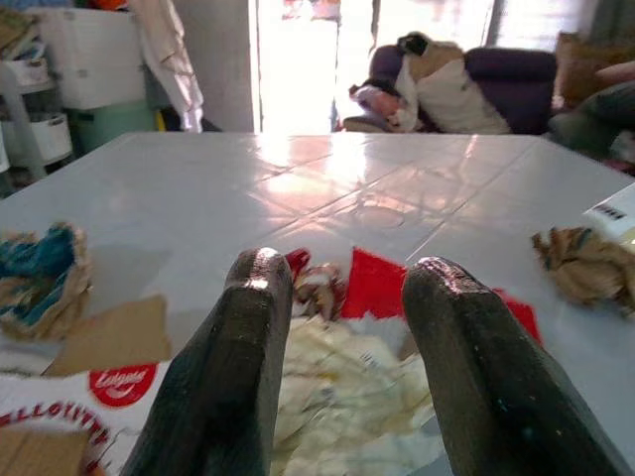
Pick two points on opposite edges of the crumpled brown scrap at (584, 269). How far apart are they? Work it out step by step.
Real span ~ 5.1 cm
Edges: (576, 304), (594, 229)
Span in the image = sqrt((594 - 576)**2 + (304 - 229)**2) = 77 px
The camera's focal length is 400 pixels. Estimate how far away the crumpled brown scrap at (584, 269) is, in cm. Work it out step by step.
Distance from the camera = focal length * real span / span in the image = 400 * 5.1 / 77 = 26.5 cm
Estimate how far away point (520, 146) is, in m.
0.77
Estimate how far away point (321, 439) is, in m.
0.15
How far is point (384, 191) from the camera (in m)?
0.49
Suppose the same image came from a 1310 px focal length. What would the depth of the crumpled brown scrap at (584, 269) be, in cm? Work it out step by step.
Distance from the camera = focal length * real span / span in the image = 1310 * 5.1 / 77 = 86.8 cm
